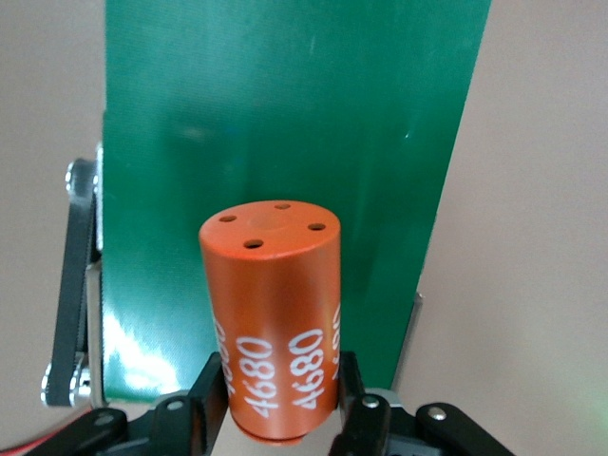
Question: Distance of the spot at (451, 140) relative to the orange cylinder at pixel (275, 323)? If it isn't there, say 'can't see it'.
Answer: About 0.113 meters

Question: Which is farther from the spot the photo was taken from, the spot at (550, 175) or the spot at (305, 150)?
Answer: The spot at (550, 175)

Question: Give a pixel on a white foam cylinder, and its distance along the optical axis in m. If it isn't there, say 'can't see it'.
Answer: can't see it

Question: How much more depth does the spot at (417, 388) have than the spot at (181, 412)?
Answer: About 0.182 meters

